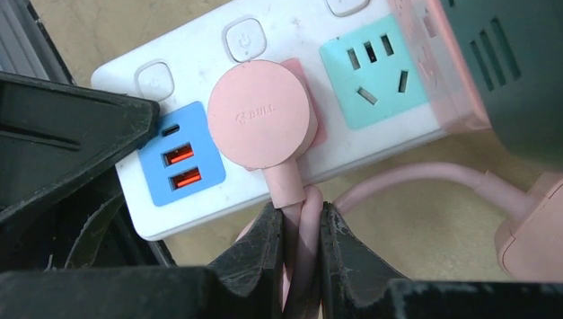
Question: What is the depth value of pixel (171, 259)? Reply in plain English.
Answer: The camera sees pixel (171, 259) at a depth of 0.355 meters.

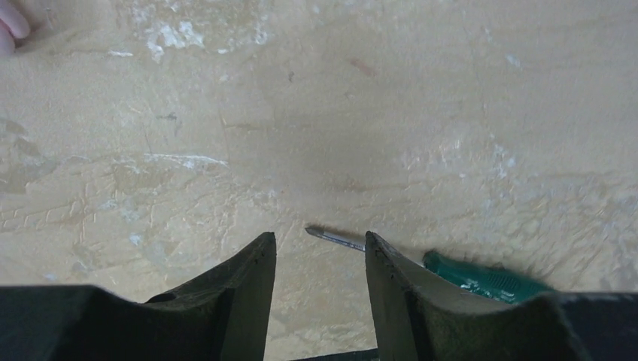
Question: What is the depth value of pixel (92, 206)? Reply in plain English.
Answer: The camera sees pixel (92, 206) at a depth of 0.202 meters.

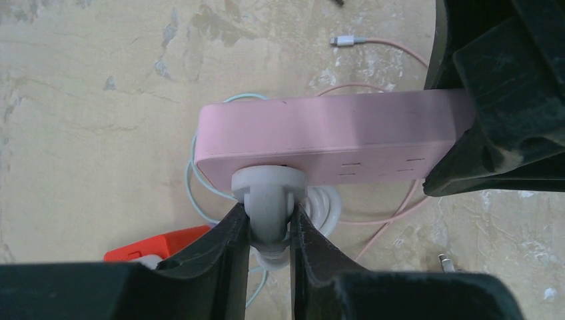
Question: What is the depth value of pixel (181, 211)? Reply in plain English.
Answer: The camera sees pixel (181, 211) at a depth of 0.296 meters.

